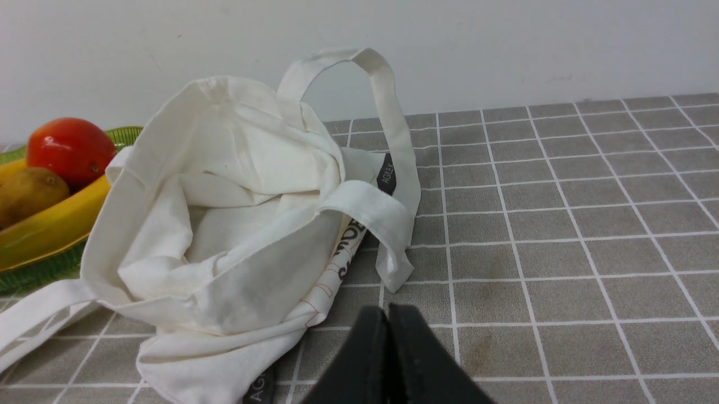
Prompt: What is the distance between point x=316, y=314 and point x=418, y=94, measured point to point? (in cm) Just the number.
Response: 34

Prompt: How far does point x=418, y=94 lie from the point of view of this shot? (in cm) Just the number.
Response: 57

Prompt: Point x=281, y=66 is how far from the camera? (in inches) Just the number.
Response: 22

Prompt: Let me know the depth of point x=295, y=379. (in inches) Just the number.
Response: 12

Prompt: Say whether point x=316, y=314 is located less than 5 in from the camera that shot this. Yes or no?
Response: no

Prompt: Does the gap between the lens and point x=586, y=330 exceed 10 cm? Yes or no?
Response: yes

